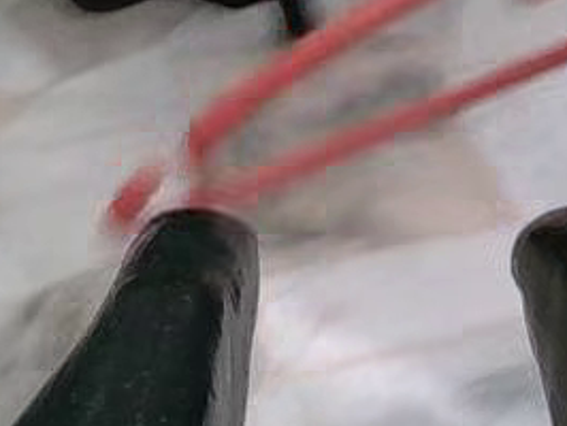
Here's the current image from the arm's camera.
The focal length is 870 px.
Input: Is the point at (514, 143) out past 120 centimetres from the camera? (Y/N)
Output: N
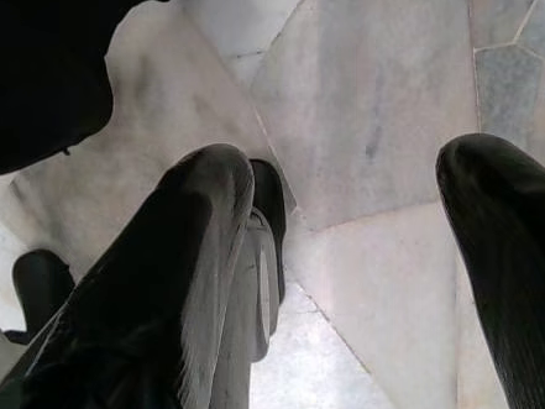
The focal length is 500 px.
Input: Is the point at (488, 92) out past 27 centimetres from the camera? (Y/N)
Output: Y
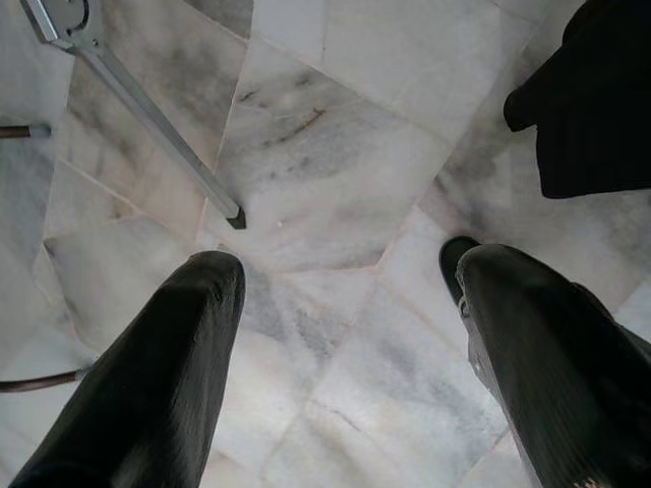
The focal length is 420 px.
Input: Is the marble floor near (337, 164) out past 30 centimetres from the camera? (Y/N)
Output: Y
